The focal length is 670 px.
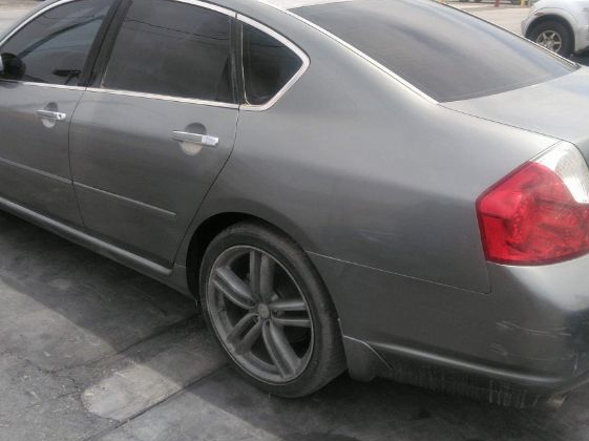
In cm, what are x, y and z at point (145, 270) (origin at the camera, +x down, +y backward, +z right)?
(24, -320, -71)

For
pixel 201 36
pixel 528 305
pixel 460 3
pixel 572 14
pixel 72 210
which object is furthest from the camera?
pixel 460 3

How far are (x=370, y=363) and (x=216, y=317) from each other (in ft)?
2.58

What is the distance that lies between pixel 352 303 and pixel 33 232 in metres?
2.86

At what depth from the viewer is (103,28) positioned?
3.32m

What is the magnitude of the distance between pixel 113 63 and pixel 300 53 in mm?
1114

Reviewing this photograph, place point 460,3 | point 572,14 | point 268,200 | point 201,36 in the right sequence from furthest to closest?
point 460,3, point 572,14, point 201,36, point 268,200

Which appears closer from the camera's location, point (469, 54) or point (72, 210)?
point (469, 54)

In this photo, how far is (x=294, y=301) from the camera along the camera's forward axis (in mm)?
2619

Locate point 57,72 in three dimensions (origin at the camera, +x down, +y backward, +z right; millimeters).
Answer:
(-787, -3514, -1267)

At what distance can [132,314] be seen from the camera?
11.3 feet

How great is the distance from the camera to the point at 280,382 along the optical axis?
8.93 feet

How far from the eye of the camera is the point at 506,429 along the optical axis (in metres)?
2.63

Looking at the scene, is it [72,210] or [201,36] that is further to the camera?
[72,210]

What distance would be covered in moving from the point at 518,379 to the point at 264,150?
3.85ft

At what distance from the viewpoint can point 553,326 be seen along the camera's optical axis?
80.2 inches

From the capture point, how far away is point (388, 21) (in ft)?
9.58

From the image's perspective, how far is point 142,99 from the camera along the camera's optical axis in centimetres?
303

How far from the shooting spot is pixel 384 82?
7.85 feet

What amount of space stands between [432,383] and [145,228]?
1.45 metres

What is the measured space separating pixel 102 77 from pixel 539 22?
34.7 feet

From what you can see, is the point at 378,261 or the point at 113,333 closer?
the point at 378,261

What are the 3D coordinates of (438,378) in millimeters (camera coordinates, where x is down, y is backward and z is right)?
(532, -2310, 485)
